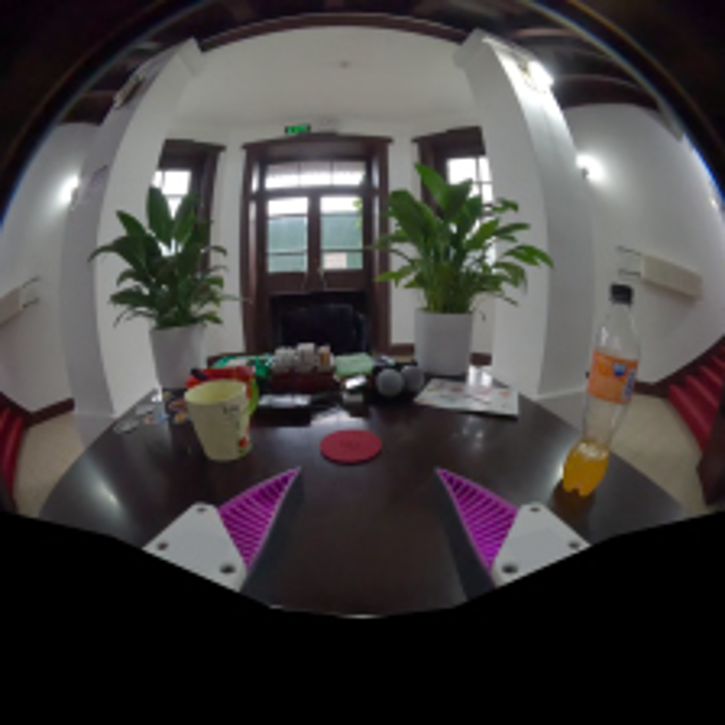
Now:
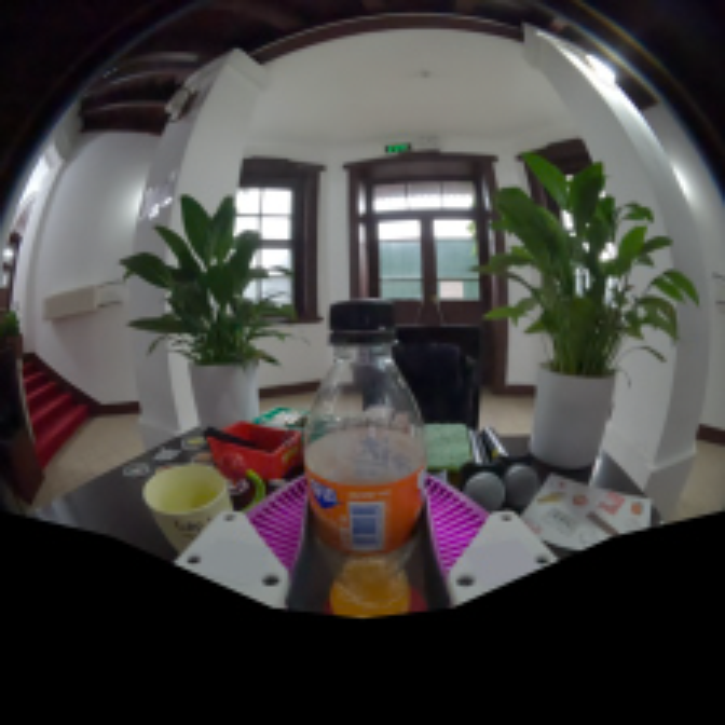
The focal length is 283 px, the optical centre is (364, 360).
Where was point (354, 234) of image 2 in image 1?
[246, 211]
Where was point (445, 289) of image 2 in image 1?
[329, 260]
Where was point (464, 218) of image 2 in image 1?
[351, 195]
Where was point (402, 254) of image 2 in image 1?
[290, 228]
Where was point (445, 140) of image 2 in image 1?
[344, 122]
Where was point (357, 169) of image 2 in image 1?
[254, 149]
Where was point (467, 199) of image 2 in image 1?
[356, 176]
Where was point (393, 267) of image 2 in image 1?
[280, 241]
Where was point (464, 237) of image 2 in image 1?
[350, 212]
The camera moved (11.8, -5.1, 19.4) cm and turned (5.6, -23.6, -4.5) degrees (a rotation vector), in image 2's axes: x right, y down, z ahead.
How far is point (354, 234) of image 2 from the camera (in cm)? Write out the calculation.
Match in image 1: (246, 211)
Lens distortion: too large to triangulate
Depth by eye ~ 319.6 cm
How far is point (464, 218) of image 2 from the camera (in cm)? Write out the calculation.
Match in image 1: (351, 195)
Lens distortion: too large to triangulate
Depth by eye ~ 309.1 cm
